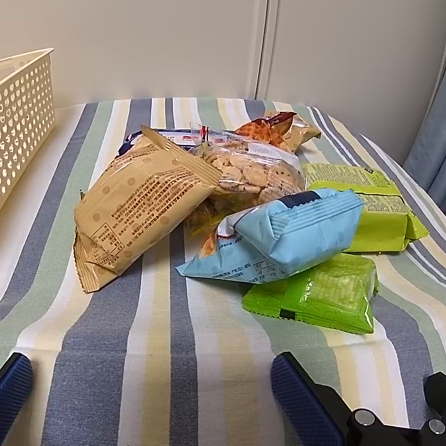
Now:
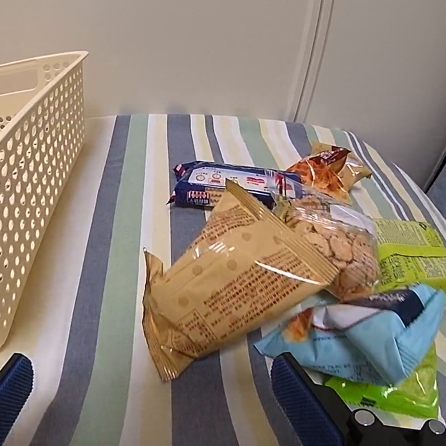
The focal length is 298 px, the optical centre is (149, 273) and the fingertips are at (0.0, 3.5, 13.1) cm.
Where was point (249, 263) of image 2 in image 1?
[145, 178]
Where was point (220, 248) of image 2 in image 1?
[123, 171]
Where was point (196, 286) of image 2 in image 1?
[105, 203]
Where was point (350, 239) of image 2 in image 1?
[266, 169]
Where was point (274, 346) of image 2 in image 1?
[192, 266]
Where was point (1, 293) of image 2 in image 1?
out of view
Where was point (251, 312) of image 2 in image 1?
[149, 218]
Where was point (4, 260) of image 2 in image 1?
out of view
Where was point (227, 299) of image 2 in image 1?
[129, 210]
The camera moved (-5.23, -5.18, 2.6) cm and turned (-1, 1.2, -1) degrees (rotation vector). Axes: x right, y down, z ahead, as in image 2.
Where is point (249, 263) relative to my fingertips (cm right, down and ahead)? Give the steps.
Same point in image 1: (145, 178)
Lens distortion: small
Without the rotation = (145, 178) rotated by (1, -1.2, 1) degrees = (140, 172)
Shift in x = 140 - 249 = -109 px
Pixels from centre = 140 - 149 = -9 px
Depth = (focal length * move right - pixels from centre * move ahead) / shift = (298 * (-5.23) - (-9) * 2.6) / (-109) = (-1558.54 - (-23.4)) / (-109) = -1535.14 / (-109) = 14.1 cm
Right of the camera: about 4.9 cm
Down from the camera: about -0.5 cm
From the fingertips = (right, down, depth) - fingertips = (4.9, -0.5, 14.1) - (0.0, 3.5, 13.1) = (4.9, -4.0, 1.0) cm
Between the fingers? no
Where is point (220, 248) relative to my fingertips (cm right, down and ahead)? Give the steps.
Same point in image 1: (123, 171)
Lens distortion: small
Without the rotation = (123, 171) rotated by (1, -1.2, 1) degrees = (118, 164)
Shift in x = 118 - 220 = -102 px
Pixels from centre = 118 - 149 = -31 px
Depth = (focal length * move right - pixels from centre * move ahead) / shift = (298 * (-5.23) - (-31) * 2.6) / (-102) = (-1558.54 - (-80.6)) / (-102) = -1477.94 / (-102) = 14.5 cm
Right of the camera = (x - centre x) * depth / focal length = (220 - 149) * 14.5 / 298 = 3.5 cm
Down from the camera = (y - centre y) * depth / focal length = (248 - 273) * 14.5 / 298 = -1.2 cm
From the fingertips = (right, down, depth) - fingertips = (3.5, -1.2, 14.5) - (0.0, 3.5, 13.1) = (3.5, -4.7, 1.4) cm
Between the fingers? no
